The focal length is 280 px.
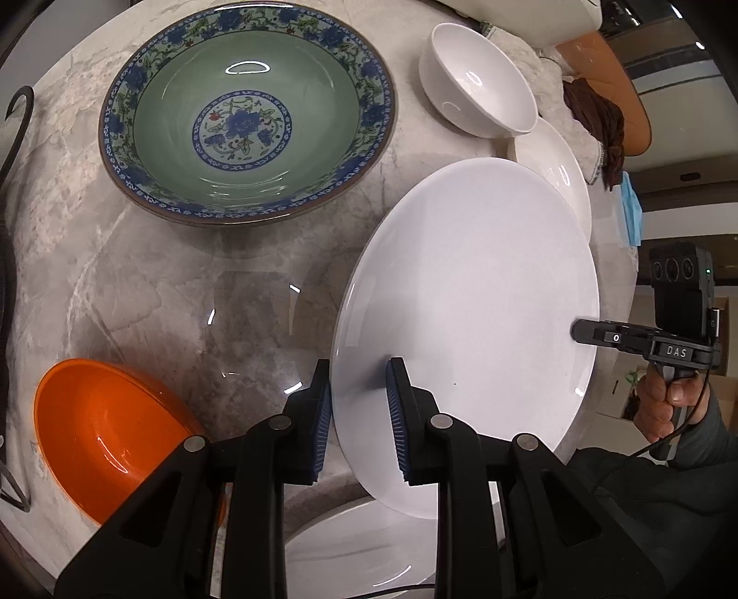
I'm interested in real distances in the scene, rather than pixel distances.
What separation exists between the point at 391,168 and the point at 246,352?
0.144m

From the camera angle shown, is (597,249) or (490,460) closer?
(490,460)

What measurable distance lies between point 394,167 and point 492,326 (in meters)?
0.118

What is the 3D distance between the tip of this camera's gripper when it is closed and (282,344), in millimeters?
47

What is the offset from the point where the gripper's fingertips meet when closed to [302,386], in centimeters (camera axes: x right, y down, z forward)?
(-3.3, 1.6, 2.4)

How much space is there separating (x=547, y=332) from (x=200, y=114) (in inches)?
10.61

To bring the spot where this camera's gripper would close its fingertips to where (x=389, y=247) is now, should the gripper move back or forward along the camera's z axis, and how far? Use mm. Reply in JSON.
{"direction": "back", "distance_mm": 19}

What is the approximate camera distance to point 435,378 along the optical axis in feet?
0.449

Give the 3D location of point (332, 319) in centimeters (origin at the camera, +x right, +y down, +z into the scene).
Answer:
(-1.6, 1.3, 16.1)

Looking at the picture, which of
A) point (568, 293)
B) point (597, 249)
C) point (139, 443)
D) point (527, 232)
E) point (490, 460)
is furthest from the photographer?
point (597, 249)

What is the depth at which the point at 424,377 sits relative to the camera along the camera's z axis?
0.134 m

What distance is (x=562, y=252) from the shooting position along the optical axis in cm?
16.5

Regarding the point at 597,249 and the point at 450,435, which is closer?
the point at 450,435

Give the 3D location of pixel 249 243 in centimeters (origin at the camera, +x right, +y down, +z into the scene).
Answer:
(-6.0, -2.9, 14.4)

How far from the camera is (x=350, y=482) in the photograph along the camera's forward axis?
0.165 m

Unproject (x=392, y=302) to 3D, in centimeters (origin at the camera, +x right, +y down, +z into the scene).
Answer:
(1.3, 0.2, 11.9)

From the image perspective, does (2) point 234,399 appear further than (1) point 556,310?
No

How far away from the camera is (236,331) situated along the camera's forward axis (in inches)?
5.57

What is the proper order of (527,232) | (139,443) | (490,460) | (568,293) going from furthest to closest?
(568,293) → (527,232) → (139,443) → (490,460)

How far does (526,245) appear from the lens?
153 mm

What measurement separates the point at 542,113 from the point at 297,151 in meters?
0.314

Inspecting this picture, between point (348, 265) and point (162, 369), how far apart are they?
123 millimetres

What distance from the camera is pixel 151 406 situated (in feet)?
0.371

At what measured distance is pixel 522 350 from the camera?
0.543 feet

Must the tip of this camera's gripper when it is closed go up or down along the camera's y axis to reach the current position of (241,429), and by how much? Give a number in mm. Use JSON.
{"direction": "down", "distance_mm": 41}

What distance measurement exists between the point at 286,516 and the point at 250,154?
22.9 centimetres

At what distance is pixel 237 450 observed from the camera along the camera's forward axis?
0.222 ft
